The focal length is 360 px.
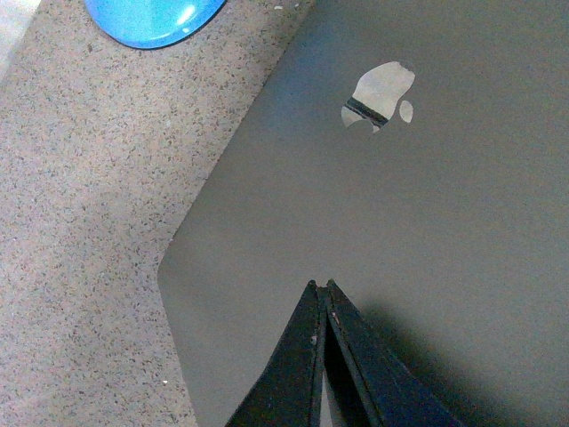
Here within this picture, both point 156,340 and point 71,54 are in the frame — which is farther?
point 71,54

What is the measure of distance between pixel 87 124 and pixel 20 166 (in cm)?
7.8

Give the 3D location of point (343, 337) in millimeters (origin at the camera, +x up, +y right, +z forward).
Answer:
(-25, 13, 76)

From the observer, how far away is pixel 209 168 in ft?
0.783

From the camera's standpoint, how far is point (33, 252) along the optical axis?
0.936ft

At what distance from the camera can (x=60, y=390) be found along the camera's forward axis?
266mm

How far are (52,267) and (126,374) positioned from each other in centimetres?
10.6

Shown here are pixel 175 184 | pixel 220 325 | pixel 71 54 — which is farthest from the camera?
pixel 71 54

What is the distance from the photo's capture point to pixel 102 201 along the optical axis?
0.871 ft

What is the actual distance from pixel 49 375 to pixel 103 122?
0.654 feet

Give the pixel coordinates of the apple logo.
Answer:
[377, 96]

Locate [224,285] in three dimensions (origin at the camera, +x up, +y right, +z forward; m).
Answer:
(-0.041, -0.037, 0.220)

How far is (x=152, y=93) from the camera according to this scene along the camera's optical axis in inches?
10.14

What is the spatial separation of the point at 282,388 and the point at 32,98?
1.129 feet

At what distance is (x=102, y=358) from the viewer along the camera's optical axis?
255 mm

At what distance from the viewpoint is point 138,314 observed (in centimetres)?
24.7

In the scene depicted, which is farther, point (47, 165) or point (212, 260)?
point (47, 165)

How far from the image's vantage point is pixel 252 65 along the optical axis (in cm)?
23.3
